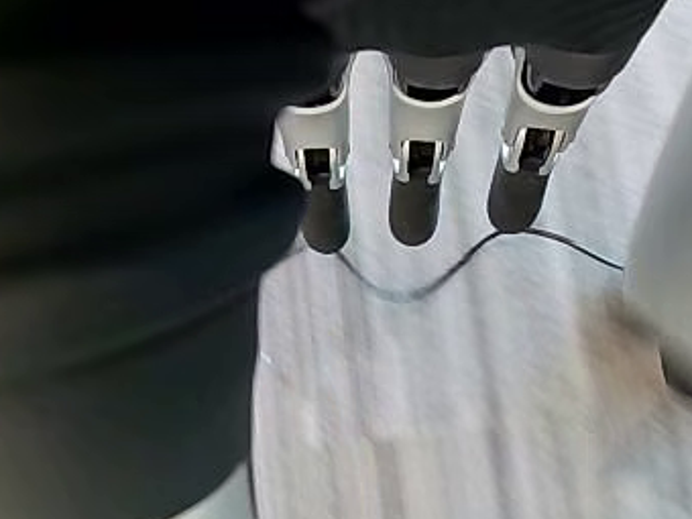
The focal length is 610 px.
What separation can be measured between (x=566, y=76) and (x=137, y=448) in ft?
0.30

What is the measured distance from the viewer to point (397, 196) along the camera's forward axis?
173 mm

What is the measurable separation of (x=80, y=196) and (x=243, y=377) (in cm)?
2.8

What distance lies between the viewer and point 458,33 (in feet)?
0.29

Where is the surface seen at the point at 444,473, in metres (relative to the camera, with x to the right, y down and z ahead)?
(0.092, 0.200, 0.563)

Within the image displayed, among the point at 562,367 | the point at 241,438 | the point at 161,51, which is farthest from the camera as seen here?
the point at 562,367

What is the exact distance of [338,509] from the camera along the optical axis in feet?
1.98

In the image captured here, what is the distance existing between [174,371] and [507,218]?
11.4 centimetres

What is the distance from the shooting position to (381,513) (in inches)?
22.96

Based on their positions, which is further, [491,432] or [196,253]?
[491,432]

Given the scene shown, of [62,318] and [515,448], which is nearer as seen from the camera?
[62,318]

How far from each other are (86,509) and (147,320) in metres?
0.02

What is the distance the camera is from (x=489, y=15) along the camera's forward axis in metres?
0.08

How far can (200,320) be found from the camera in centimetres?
6.7

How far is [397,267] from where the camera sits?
2.039ft

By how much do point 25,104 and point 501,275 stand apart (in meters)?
0.55

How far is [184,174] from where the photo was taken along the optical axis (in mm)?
61

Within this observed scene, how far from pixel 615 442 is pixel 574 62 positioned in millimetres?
481

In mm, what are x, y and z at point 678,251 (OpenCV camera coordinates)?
(81, -2, 147)

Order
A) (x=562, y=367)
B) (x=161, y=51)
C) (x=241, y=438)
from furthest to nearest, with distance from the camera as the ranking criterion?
1. (x=562, y=367)
2. (x=241, y=438)
3. (x=161, y=51)

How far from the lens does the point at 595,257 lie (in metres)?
0.54

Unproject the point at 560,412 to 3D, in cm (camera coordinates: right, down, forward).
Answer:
(18.9, 13.5, 52.8)

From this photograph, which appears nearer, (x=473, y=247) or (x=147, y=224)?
(x=147, y=224)
